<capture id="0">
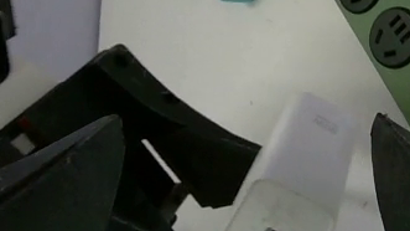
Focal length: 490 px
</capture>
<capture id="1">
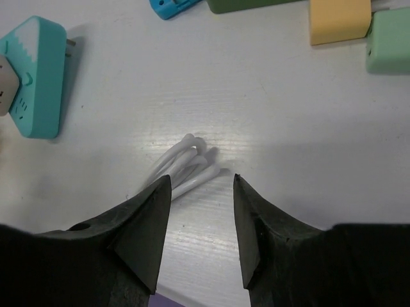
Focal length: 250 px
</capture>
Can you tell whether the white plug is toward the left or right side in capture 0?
right
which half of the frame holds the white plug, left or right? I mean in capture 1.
left
